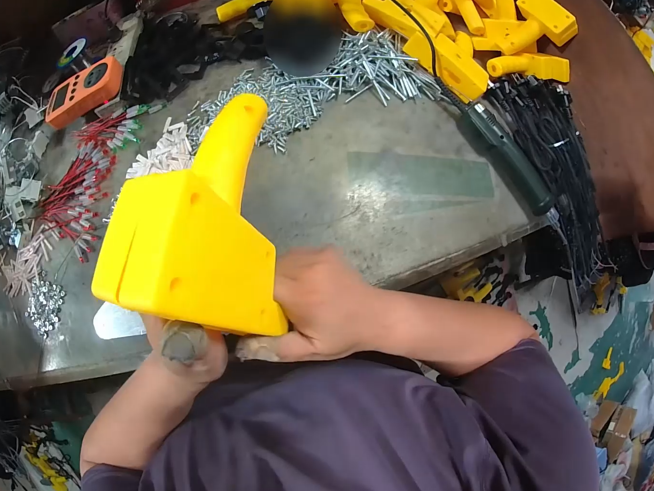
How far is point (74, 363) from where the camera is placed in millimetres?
255

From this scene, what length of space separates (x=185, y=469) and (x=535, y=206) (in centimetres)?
50.4

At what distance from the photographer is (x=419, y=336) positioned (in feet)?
0.79

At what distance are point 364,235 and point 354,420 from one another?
194mm

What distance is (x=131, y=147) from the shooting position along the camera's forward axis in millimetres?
300

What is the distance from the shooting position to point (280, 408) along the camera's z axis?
0.677 ft

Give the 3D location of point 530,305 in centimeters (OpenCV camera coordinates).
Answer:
(106.4, 31.2, 124.8)

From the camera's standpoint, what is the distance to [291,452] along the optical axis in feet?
0.54

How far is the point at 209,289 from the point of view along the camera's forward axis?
12.9 cm

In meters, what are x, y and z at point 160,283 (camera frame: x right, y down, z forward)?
(-0.058, 0.013, 0.091)

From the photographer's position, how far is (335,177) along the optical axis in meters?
0.33

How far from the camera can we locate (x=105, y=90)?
0.25 metres

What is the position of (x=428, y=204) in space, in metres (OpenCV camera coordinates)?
(0.123, -0.050, 0.340)

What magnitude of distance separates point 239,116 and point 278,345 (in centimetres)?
14.6

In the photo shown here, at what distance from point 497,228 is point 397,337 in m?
0.23

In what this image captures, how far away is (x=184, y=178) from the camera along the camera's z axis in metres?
0.10

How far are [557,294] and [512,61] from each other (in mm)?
1506
